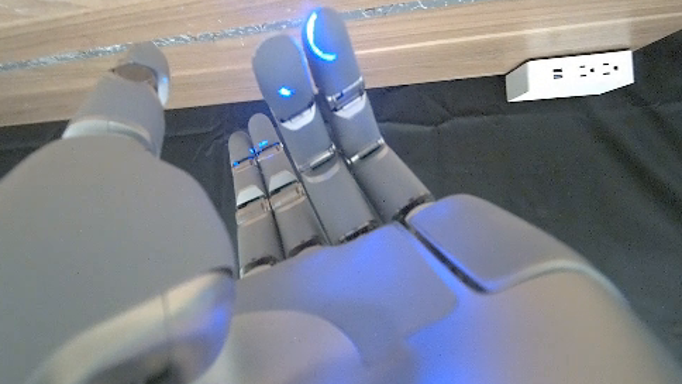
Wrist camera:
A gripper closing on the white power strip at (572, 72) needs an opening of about 2.4 inches.
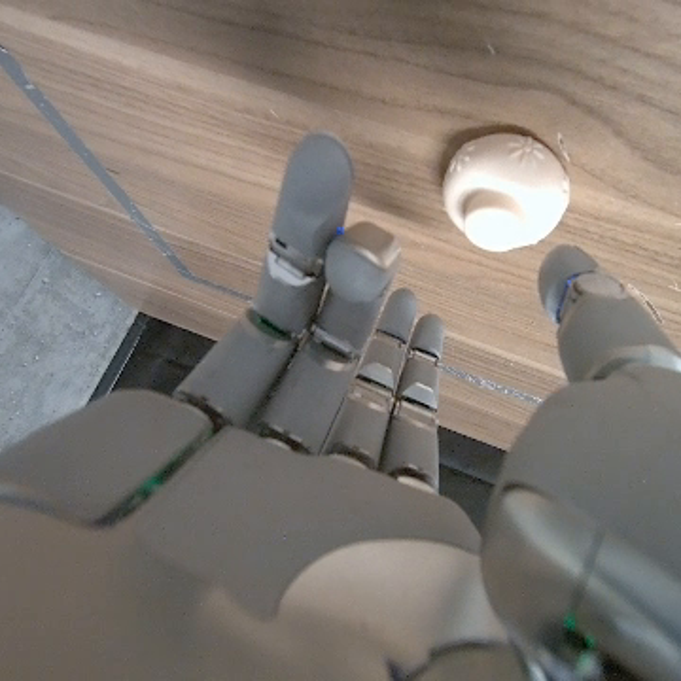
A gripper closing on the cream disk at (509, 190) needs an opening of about 1.8 inches.
